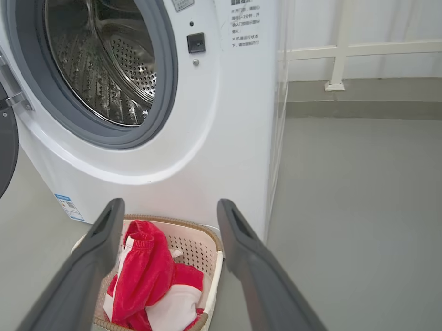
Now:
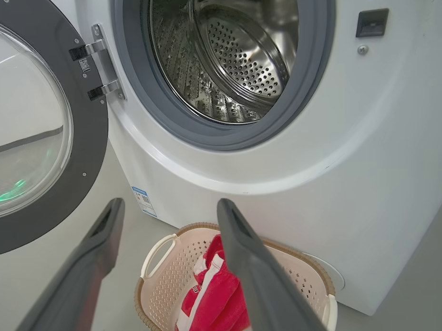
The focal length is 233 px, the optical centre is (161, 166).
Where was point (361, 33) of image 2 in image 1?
[191, 50]
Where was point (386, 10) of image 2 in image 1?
[202, 34]
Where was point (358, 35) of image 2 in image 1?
[190, 52]
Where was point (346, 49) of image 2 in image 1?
[186, 62]
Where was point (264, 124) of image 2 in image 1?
[149, 123]
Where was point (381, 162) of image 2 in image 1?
[224, 142]
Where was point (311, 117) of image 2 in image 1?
[178, 114]
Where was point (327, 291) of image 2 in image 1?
[217, 249]
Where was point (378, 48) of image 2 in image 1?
[204, 60]
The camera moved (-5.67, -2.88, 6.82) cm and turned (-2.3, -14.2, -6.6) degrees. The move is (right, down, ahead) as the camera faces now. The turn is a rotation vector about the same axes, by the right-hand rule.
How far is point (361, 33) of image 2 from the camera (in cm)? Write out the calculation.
Same point in image 1: (191, 50)
Lens distortion: too large to triangulate
Estimated depth ≈ 20.7 cm
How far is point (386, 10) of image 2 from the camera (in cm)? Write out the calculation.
Same point in image 1: (202, 34)
Lens distortion: too large to triangulate
Estimated depth ≈ 18.7 cm
